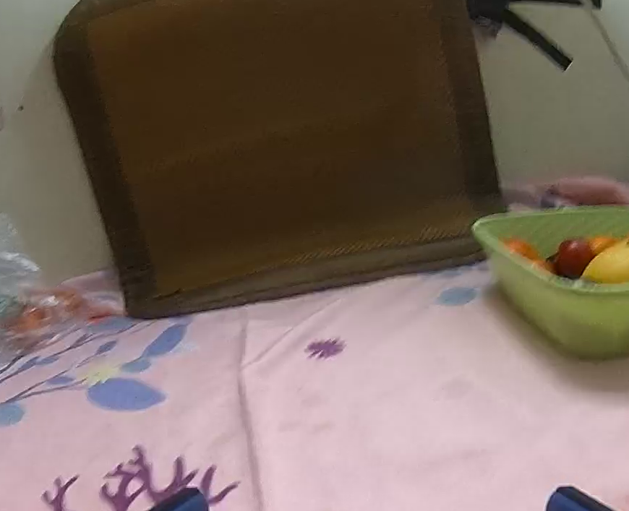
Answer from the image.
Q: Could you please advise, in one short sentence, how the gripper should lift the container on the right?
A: Please grip it firmly by the rim and keep it level so nothing spills out.
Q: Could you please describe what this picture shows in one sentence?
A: A large brown mesh-textured panel leans against a pale wall on a pink floral cloth, with a green basket of colourful fruit on the right and a clear plastic bag partly visible on the left.
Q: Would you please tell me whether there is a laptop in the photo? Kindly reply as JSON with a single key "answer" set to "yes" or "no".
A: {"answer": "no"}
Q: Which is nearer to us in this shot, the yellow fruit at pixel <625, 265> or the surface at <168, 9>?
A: The yellow fruit at pixel <625, 265>.
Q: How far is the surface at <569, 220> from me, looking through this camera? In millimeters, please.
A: 411 millimetres.
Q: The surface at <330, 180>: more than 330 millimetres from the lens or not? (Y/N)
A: Y.
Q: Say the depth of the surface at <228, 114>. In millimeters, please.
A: 480 millimetres.
